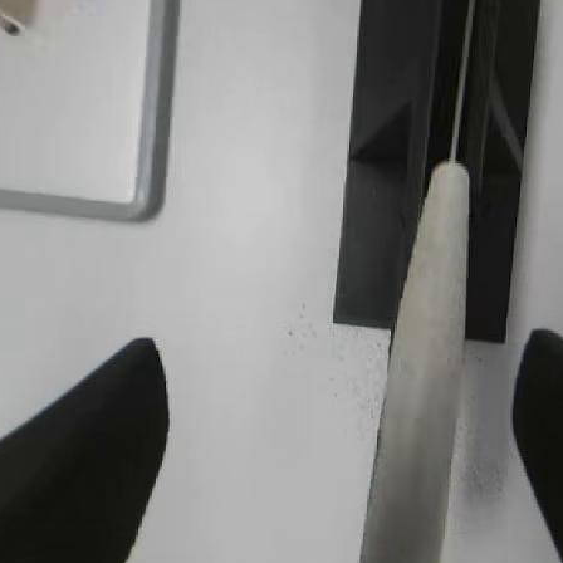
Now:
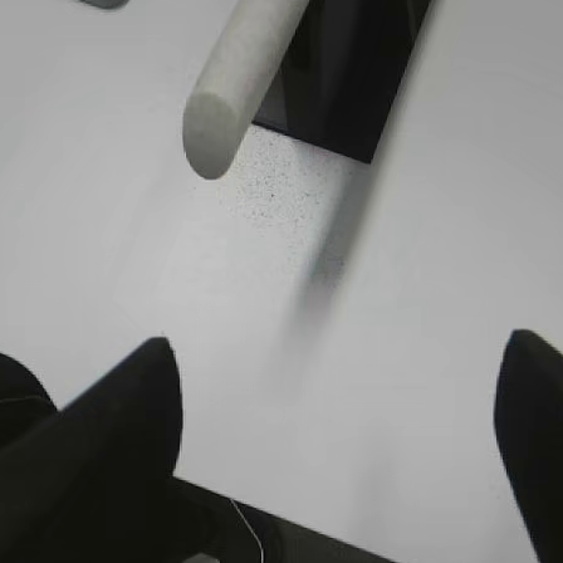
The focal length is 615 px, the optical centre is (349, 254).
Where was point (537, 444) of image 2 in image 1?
on the gripper
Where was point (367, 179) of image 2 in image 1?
[505, 366]
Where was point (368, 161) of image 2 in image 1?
[502, 340]
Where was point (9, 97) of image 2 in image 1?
[76, 361]
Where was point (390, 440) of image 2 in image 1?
out of view
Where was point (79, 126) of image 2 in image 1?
hidden
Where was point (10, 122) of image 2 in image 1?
hidden
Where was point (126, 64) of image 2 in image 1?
[187, 288]
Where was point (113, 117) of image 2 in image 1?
[194, 356]
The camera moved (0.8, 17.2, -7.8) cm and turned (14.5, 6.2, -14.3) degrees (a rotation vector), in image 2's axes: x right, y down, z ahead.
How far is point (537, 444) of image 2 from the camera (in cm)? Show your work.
Match in image 1: it moves with the camera, so can't triangulate
Estimated depth: about 10.1 cm
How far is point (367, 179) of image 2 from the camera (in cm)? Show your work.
Match in image 1: (505, 366)
Lens distortion: small
With the camera's turn undone = (505, 366) rotated by (-14.5, -6.2, 14.3) degrees = (392, 563)
Disparity in y = 563 - 179 = 384 px
Pixels from centre = 563 - 254 = 309 px
Depth = (focal length * move down - pixels from centre * move ahead) / disparity = (615 * 17.2 - 309 * (-7.8)) / 384 = (10578 - (-2410.2)) / 384 = 12988.2 / 384 = 33.8 cm
